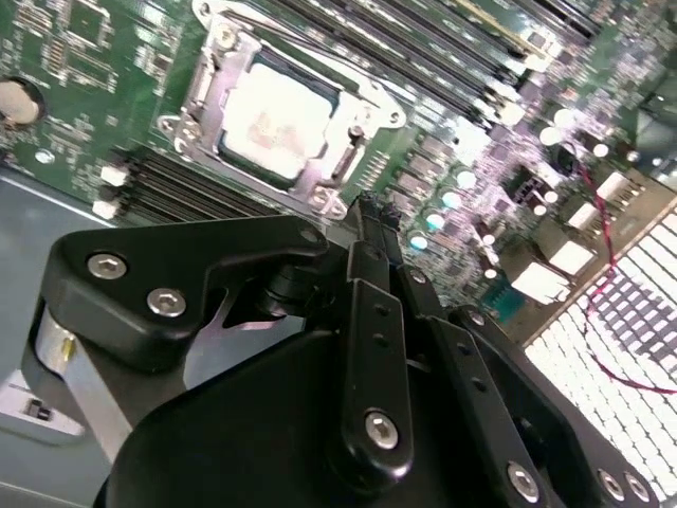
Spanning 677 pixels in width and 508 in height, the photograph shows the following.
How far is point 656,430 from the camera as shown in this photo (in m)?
0.144

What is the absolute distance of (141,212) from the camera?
225 mm

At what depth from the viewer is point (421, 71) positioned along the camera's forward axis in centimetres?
18.4

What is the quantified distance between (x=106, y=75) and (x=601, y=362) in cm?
25.4

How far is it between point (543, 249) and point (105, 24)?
229 mm

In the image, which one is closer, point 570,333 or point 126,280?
point 126,280

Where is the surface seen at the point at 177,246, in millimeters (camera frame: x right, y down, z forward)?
(-32, -1, 84)

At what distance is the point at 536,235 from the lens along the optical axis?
0.717 feet

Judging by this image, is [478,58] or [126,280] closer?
[126,280]

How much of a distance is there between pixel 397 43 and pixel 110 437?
0.572ft

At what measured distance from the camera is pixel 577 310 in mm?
200

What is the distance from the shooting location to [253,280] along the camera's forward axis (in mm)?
108

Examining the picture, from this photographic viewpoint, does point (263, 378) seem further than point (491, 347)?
No

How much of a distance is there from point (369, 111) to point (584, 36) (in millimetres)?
91

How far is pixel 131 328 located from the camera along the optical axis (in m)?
0.065

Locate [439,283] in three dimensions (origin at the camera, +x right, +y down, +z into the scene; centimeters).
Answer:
(6.0, 1.8, 24.4)

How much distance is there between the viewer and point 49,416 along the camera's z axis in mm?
141
